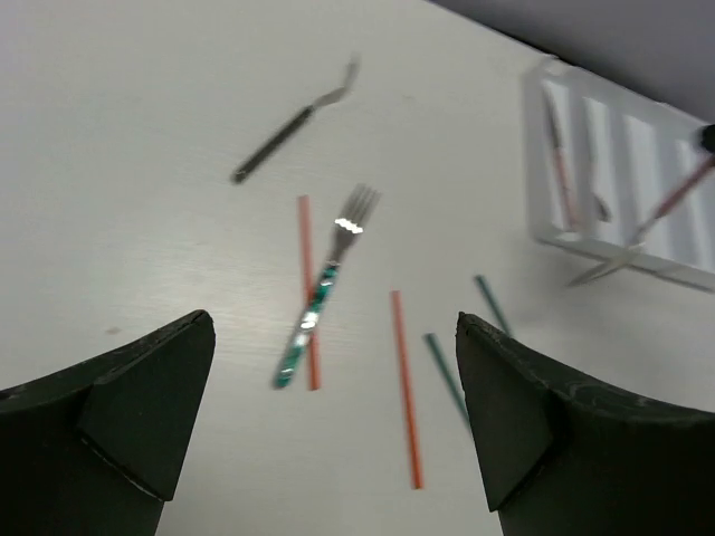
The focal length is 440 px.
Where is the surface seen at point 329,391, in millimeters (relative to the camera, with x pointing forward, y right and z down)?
(397, -18, 108)

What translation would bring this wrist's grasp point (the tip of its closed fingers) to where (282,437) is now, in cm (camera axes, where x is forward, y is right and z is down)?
(22.3, -5.2, 12.4)

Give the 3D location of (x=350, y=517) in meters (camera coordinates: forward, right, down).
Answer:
(0.376, 0.001, 0.212)

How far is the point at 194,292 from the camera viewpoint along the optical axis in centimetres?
37.6

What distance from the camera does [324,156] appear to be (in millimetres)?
458

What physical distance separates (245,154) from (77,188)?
5.80 inches

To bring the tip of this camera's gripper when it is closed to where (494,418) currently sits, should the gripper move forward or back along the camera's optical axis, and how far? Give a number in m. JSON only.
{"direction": "back", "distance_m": 0.040}

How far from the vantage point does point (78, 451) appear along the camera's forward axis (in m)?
0.08

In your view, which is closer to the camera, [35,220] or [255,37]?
[35,220]

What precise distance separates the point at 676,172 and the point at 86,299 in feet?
2.69

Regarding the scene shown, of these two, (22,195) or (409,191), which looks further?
(409,191)

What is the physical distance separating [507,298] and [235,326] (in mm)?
305

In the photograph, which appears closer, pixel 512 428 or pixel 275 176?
pixel 512 428

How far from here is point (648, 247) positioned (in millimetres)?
611

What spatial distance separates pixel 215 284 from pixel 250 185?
0.336 feet

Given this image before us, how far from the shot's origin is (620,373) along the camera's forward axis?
53.5 centimetres

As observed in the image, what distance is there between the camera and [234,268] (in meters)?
0.39

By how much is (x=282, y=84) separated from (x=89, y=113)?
0.610 feet

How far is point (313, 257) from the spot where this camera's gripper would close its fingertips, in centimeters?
27.9

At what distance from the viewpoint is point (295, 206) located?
1.416 feet

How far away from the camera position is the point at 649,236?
61.8cm

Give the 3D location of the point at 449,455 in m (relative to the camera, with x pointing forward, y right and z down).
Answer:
(0.425, 0.098, 0.178)

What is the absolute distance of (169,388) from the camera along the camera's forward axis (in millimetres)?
114

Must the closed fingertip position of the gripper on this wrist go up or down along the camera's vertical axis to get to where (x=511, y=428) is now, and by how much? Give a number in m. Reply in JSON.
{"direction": "down", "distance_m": 0.018}

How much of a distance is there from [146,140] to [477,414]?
1.256 feet

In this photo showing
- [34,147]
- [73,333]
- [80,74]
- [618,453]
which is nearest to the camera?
[618,453]

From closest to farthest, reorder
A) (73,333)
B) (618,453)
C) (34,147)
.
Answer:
(618,453)
(73,333)
(34,147)
